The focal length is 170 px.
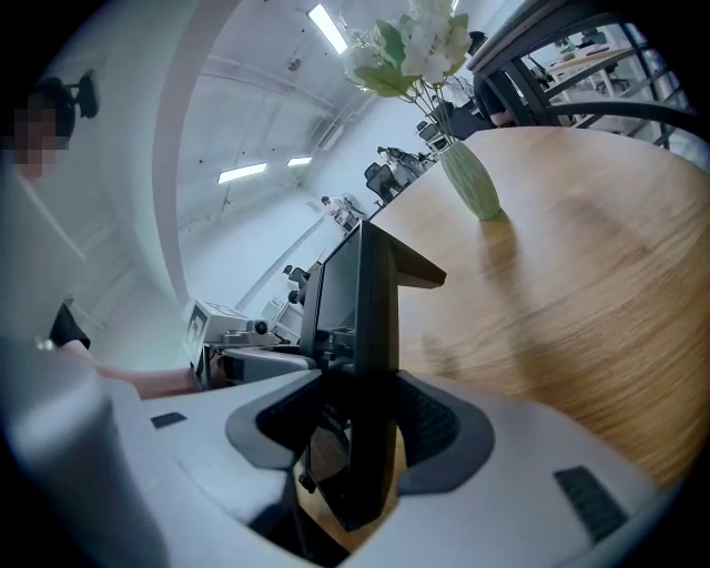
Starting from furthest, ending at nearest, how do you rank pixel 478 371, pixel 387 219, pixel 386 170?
pixel 386 170
pixel 387 219
pixel 478 371

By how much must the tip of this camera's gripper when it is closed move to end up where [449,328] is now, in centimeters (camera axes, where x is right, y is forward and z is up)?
(11.2, 6.8, 0.6)

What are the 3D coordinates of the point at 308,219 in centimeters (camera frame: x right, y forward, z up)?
(-148.3, 474.9, 208.3)

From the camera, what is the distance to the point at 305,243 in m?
4.288

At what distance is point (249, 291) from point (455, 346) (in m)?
3.422

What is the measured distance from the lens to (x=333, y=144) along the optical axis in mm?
4201

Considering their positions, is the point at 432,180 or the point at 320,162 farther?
the point at 320,162

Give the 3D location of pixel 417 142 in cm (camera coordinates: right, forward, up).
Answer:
(163.1, 356.7, 396.7)

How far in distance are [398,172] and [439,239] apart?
417.4 cm

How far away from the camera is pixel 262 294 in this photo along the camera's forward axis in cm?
300.2

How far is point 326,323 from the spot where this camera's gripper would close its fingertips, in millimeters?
32

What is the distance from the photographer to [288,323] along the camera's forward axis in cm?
306.7

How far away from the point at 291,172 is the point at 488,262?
229.41 inches

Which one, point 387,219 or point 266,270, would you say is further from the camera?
point 266,270

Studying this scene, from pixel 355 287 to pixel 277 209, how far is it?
502.3cm

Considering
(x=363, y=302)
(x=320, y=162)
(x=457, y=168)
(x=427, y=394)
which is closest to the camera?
(x=427, y=394)

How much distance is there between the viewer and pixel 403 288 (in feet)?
0.972

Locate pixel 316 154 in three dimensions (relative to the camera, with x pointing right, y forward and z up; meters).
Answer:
(-1.320, 4.452, 4.271)

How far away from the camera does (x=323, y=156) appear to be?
442.5cm

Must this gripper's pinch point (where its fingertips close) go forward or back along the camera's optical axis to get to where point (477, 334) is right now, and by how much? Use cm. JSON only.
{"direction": "forward", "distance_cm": 3.8}

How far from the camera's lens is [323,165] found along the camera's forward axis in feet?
14.974

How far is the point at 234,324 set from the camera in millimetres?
170

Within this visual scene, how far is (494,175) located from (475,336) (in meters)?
0.364

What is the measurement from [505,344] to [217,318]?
0.935 ft

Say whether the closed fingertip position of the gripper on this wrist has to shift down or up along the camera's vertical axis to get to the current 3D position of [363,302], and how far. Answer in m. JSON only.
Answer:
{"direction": "up", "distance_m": 0.045}

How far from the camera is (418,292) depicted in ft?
0.847

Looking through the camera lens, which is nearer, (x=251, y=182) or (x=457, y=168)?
(x=457, y=168)
